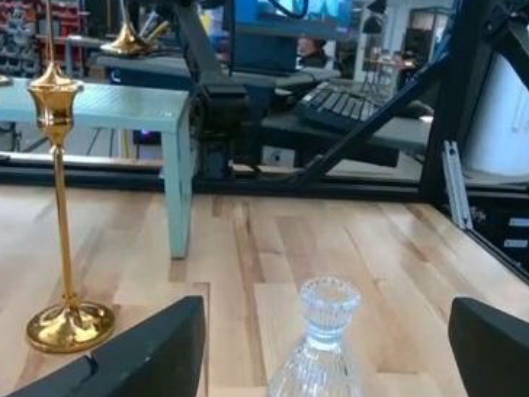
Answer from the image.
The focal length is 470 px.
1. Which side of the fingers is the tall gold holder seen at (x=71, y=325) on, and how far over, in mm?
177 mm to the left
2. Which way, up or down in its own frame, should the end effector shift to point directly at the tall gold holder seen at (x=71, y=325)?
down
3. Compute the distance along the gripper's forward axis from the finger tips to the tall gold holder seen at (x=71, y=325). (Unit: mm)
~218 mm
